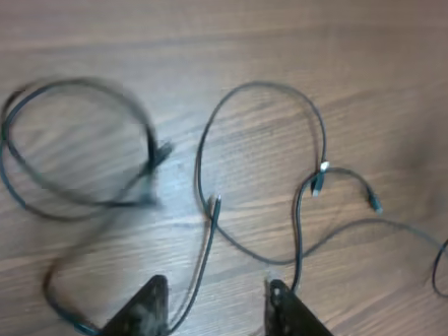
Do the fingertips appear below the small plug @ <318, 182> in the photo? yes
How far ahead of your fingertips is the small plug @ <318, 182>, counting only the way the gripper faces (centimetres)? 31.1
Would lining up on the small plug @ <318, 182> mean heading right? yes
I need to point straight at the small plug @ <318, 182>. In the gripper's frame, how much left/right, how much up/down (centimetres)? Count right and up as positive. (12.5, -12.2)
